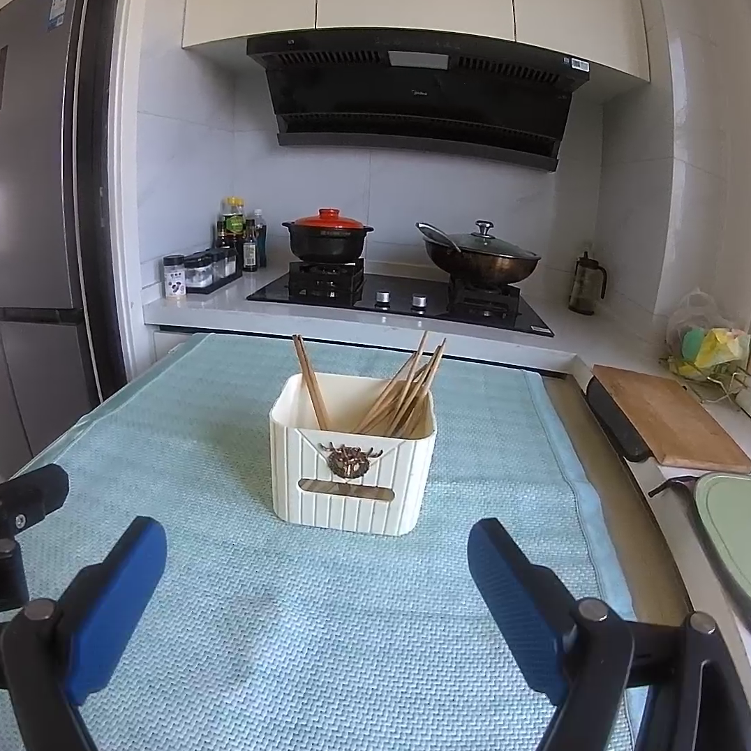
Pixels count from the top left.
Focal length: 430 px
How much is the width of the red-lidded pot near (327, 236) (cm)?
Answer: 20.8 centimeters.
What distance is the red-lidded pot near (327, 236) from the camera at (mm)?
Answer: 1078 millimeters.
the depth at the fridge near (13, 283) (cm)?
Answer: 103.5 centimeters.
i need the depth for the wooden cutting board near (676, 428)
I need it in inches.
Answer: 19.2 inches.
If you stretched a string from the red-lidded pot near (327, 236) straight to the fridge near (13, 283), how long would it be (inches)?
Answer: 37.5 inches.
